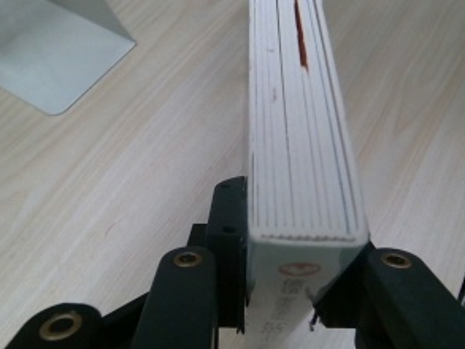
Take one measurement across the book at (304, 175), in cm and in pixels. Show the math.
Real size ≈ 2.2 cm
Opposite edges: (248, 175), (357, 176)
Apparent size = √((357 − 248)² + (176 − 175)²) = 109 px
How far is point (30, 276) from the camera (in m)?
0.183
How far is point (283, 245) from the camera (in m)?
0.061
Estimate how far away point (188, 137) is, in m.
0.225
